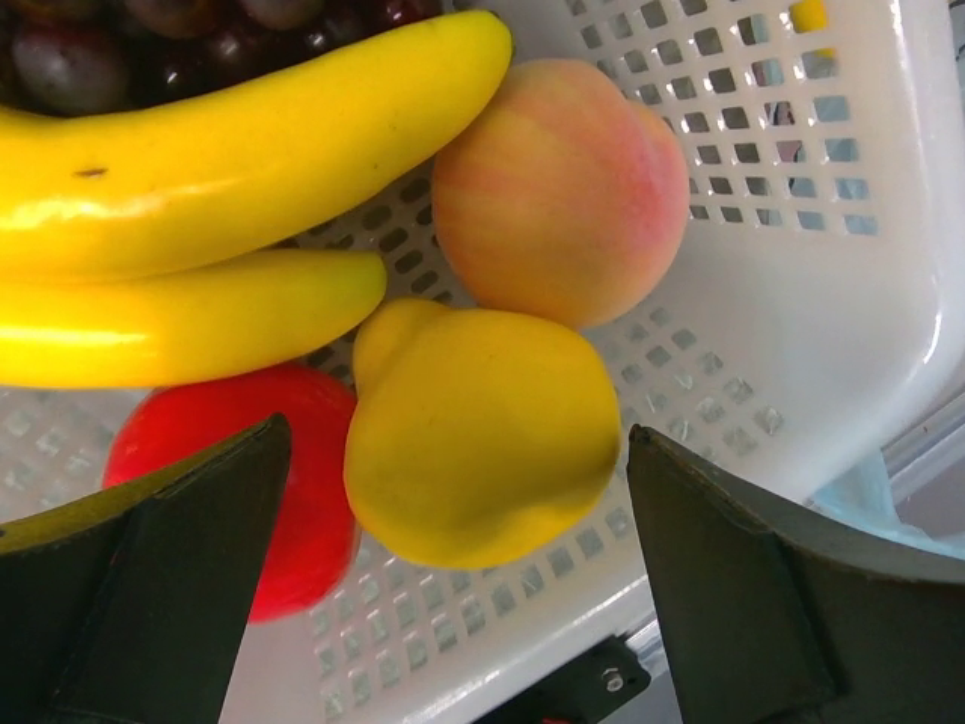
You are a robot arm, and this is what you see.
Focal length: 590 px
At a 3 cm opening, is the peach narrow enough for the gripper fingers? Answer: no
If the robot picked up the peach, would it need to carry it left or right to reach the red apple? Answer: left
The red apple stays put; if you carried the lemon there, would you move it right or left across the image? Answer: left
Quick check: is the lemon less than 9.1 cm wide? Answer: yes
